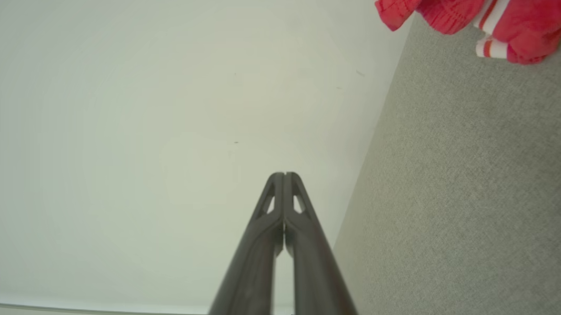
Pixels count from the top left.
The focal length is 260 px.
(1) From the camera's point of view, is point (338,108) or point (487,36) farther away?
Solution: Looks like point (338,108).
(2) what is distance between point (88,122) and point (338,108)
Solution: It comes to 545 mm.
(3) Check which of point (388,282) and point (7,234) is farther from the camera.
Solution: Point (7,234), by depth.
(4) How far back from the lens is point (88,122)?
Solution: Around 583 mm.
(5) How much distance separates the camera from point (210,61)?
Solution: Around 497 mm.
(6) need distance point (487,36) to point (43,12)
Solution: Somewhere around 656 mm.
